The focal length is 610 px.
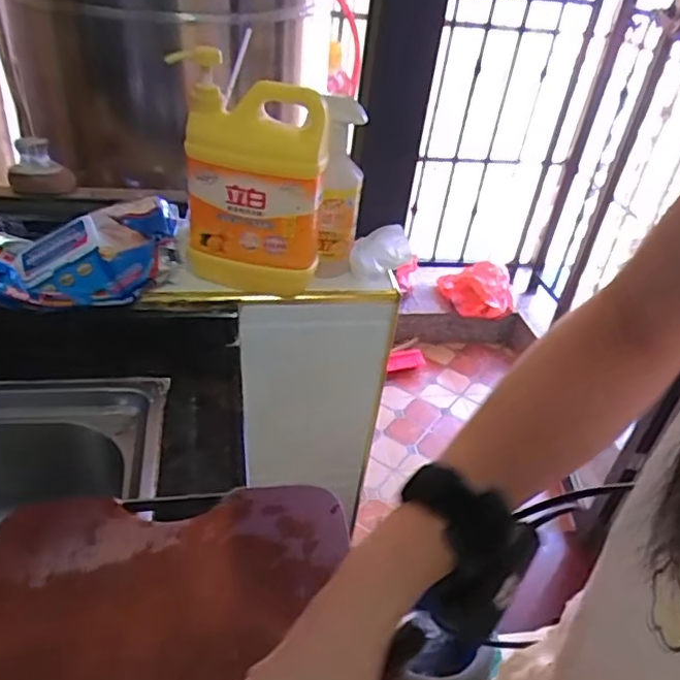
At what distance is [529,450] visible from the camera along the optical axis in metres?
0.321

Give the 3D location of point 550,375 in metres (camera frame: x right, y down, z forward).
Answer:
(0.112, 0.019, 0.330)

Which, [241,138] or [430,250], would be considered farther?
[430,250]

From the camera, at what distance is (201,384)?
698 millimetres

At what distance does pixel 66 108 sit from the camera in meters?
0.928

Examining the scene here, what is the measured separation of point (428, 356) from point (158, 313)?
5.513 feet

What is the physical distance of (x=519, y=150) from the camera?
2245 mm

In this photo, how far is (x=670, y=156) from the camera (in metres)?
1.717

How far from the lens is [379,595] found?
288mm

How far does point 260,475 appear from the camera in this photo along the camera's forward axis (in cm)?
87.8

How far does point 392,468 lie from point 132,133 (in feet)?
3.717

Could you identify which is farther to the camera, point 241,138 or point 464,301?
point 464,301

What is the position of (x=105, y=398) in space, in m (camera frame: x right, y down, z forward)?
(-0.251, 0.063, 0.651)

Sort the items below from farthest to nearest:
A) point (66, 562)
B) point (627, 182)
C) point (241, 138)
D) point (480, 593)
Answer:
point (627, 182), point (241, 138), point (66, 562), point (480, 593)

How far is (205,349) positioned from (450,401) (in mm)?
1403

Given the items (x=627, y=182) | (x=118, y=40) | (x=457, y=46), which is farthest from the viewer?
(x=457, y=46)

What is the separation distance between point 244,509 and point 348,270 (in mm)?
364

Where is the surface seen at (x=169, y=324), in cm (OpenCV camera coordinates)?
(-19.5, -1.8, 69.9)

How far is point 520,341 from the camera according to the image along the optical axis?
7.380ft

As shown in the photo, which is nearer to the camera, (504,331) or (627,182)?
(627,182)

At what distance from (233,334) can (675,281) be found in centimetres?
52.3

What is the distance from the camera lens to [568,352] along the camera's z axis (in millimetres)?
329

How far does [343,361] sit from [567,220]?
1672mm
